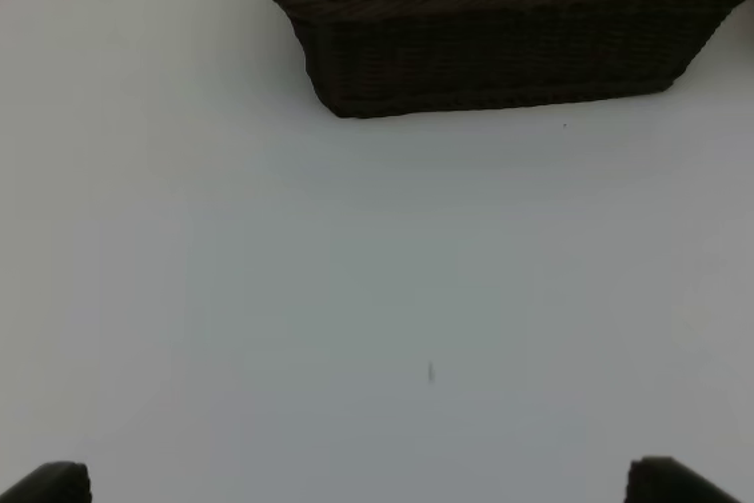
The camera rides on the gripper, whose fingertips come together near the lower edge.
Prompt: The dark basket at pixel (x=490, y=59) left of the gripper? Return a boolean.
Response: False

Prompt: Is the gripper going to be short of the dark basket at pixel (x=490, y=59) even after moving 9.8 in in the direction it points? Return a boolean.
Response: True

